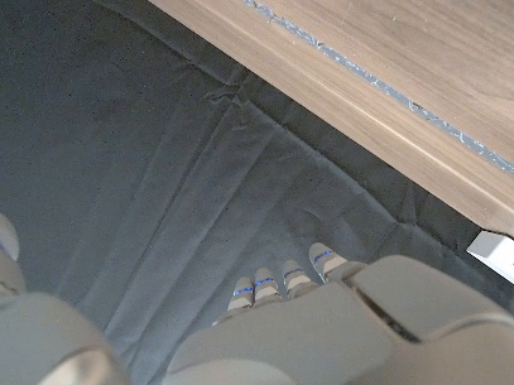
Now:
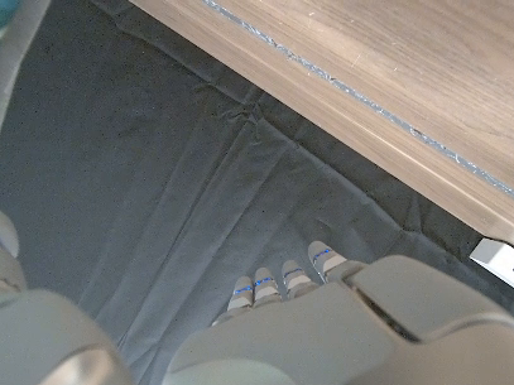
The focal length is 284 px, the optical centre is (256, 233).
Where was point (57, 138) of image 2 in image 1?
[25, 121]
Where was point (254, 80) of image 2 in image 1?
[238, 57]
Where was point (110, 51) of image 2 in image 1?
[82, 25]
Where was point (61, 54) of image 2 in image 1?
[28, 28]
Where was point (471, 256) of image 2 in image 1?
[469, 250]
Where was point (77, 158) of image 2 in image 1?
[48, 143]
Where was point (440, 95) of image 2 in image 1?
[447, 50]
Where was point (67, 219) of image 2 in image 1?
[38, 209]
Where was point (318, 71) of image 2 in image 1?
[304, 35]
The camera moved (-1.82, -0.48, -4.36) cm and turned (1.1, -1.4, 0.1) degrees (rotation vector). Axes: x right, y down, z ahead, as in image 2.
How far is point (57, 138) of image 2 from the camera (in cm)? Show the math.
Same point in image 1: (25, 121)
Lens distortion: small, but non-square pixels can throw off triangulation
Estimated depth ~ 75.4 cm
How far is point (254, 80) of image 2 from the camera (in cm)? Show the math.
Same point in image 1: (238, 57)
Lens distortion: small, but non-square pixels can throw off triangulation
Estimated depth ~ 56.1 cm
